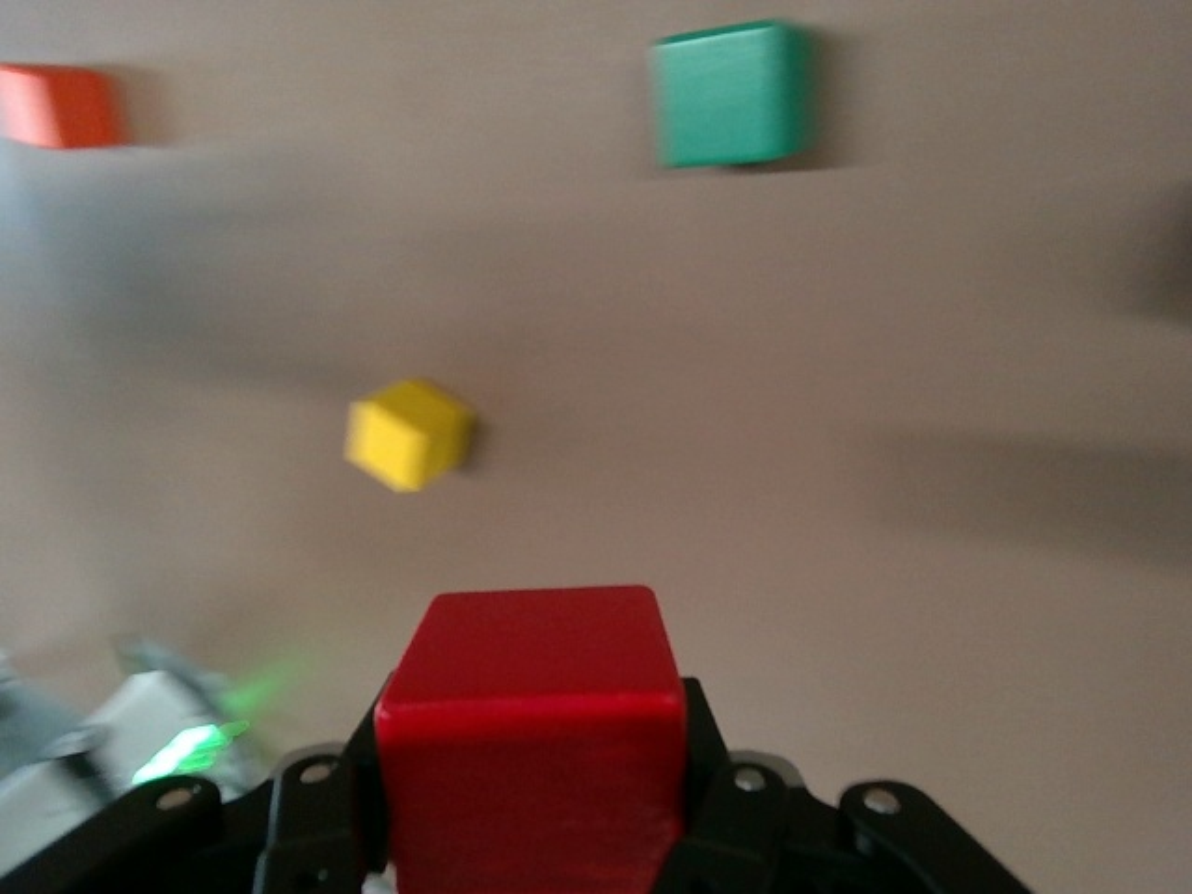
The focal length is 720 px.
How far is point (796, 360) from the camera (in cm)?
36.2
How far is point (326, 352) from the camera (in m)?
0.522
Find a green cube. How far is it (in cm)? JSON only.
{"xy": [731, 84], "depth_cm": 27.8}
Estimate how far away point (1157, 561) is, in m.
0.322
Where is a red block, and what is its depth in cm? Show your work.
Position in the image: (531, 717)
Endpoints: (379, 740), (684, 740)
Span in the image = 684 - 379 = 305 px
Real span ≈ 5.0 cm
Depth = focal length * real span / span in the image = 720 * 5.0 / 305 = 11.8 cm
